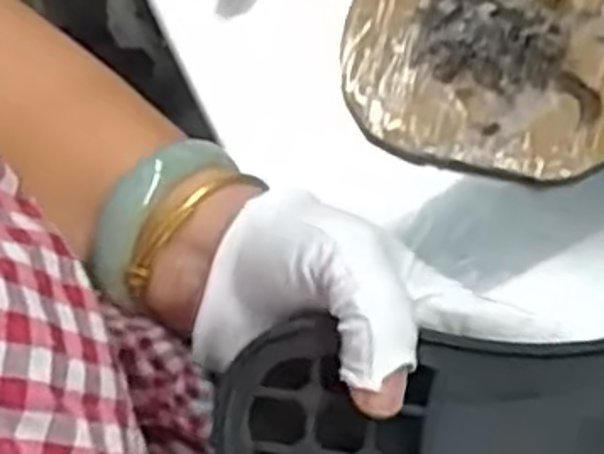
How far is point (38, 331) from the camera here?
287 mm

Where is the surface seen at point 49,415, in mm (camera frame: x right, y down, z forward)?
(-68, 51, 287)

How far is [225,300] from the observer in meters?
0.348

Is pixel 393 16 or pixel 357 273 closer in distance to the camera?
pixel 357 273

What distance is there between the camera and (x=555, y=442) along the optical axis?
0.308 metres

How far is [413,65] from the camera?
19.71 inches

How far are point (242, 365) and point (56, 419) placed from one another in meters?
0.061

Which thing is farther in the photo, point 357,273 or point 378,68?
point 378,68

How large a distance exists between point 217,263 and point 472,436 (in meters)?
0.102

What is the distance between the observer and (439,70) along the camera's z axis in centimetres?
49.8

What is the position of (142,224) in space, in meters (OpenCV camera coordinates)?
(-0.055, -0.001, 0.367)

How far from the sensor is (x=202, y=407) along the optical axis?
0.600m

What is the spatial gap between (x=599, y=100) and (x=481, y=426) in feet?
0.746

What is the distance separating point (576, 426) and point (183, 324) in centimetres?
14.7

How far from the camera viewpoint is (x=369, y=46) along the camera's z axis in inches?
20.12

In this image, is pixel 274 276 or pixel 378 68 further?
pixel 378 68

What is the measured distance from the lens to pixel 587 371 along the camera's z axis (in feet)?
1.007

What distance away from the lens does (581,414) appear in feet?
1.008

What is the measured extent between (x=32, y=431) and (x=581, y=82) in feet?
1.033

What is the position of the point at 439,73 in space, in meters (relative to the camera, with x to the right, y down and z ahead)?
(0.067, -0.075, 0.498)

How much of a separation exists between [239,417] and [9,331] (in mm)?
80
